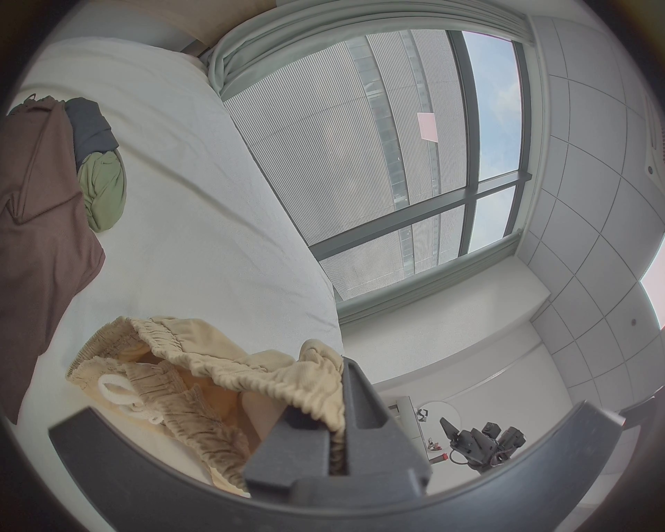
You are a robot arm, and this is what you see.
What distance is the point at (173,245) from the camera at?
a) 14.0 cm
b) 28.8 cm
b

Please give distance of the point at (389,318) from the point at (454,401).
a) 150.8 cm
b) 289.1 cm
a

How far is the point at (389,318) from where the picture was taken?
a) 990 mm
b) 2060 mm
b

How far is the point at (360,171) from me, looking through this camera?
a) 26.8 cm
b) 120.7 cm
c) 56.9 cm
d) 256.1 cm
b

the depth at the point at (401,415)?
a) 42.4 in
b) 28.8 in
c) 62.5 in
c

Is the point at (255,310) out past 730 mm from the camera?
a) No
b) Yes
a

